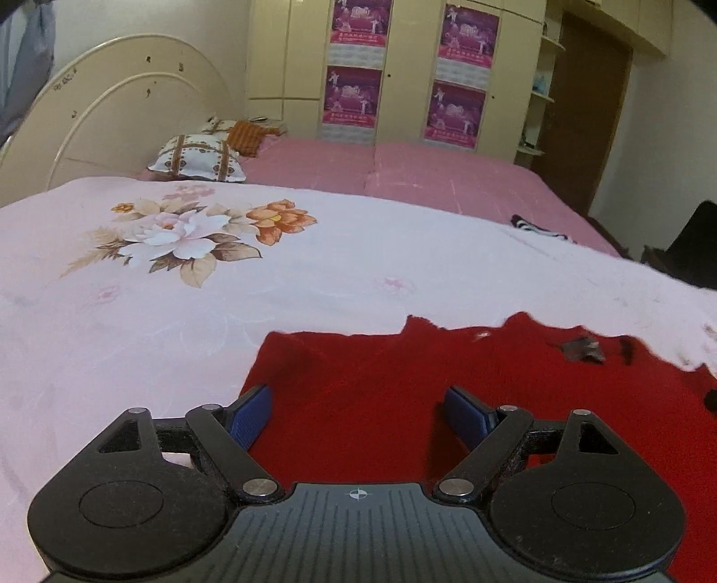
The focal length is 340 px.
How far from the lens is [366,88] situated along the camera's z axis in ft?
6.551

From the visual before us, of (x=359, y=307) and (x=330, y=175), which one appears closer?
(x=359, y=307)

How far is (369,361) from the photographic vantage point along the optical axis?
172 millimetres

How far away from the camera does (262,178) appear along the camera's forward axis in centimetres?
123.1

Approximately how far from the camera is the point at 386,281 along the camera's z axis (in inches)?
10.32

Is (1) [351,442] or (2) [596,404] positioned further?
(2) [596,404]

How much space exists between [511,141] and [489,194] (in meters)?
1.444

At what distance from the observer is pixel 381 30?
169.3 centimetres

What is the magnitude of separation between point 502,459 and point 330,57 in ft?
8.361

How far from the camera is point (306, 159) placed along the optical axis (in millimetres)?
1482

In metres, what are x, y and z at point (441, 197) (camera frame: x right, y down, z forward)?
(0.277, -0.383, 1.066)

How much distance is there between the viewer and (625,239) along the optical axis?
7.670 ft

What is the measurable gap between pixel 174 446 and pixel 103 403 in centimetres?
10.5

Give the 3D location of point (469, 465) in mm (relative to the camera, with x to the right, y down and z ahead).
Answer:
(26, 37, 70)

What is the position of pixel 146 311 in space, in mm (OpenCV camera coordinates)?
(-152, 0, 204)

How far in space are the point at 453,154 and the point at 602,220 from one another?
88.83 inches

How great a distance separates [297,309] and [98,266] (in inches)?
7.71

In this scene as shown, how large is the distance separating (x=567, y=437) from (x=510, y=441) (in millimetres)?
17

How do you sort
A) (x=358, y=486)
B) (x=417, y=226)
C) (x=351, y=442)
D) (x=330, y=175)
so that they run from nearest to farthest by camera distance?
(x=358, y=486) < (x=351, y=442) < (x=417, y=226) < (x=330, y=175)

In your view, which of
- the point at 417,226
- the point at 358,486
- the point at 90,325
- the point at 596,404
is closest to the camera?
the point at 358,486

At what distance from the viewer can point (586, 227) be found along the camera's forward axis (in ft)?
3.723

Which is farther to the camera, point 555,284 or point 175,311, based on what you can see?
point 555,284

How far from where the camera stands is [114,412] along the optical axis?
0.465 ft
